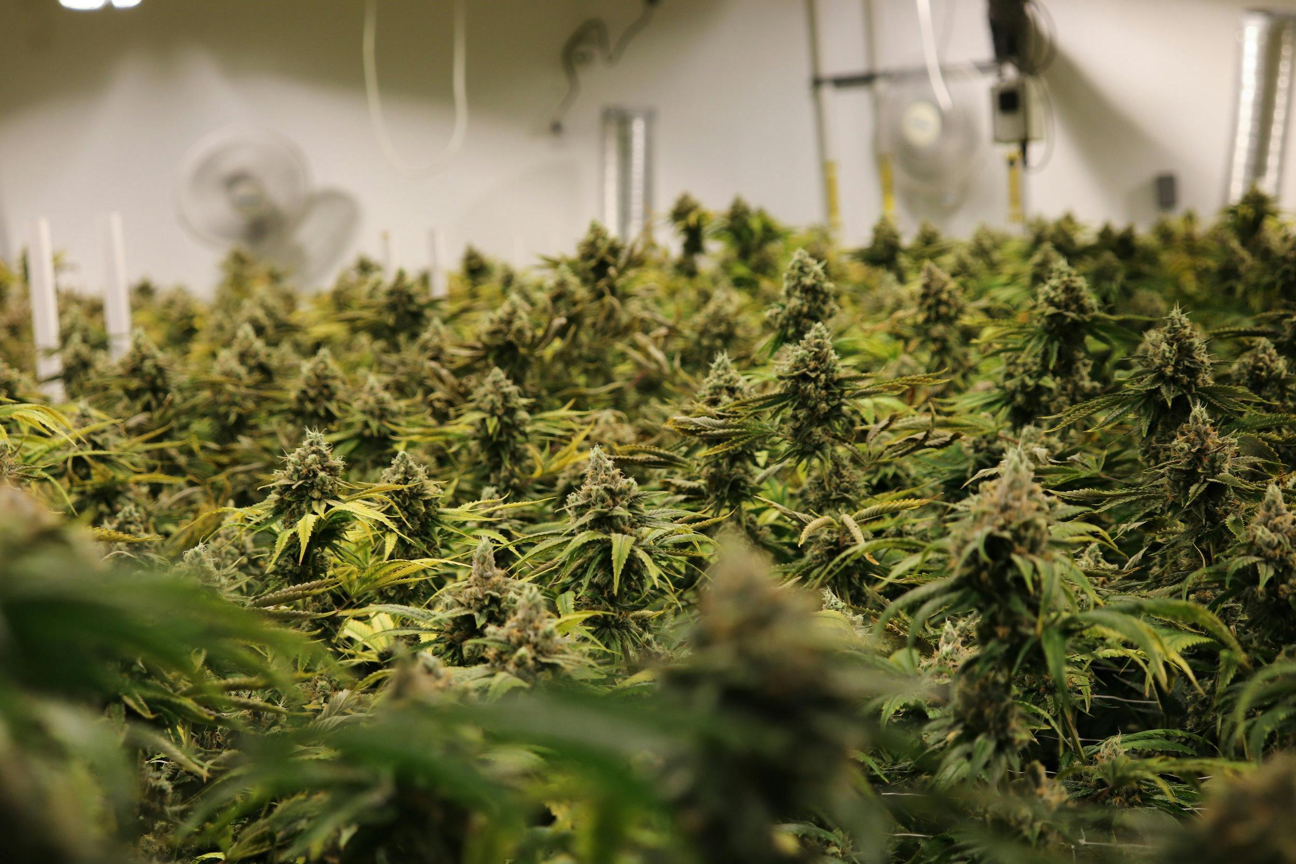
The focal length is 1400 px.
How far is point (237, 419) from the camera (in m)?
1.528
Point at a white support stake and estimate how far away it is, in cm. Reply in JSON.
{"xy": [44, 312], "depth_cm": 176.3}
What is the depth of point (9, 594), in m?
0.807
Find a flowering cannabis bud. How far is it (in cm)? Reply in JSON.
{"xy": [1002, 549], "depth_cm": 97.8}
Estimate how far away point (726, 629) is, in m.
0.828
